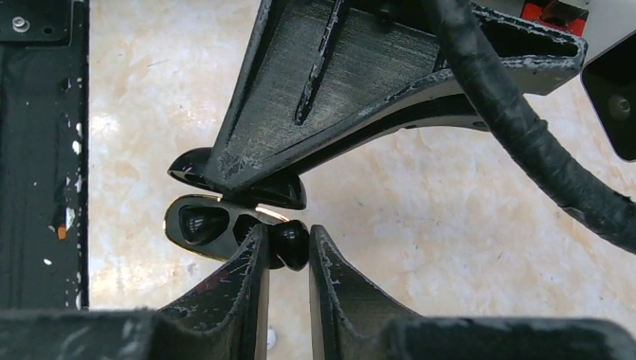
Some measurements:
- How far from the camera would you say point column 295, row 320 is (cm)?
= 33
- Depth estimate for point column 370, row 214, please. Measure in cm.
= 38
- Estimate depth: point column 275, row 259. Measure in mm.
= 146
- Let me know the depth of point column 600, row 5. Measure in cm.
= 13
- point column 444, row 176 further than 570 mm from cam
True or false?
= False
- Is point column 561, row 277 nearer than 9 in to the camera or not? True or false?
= False
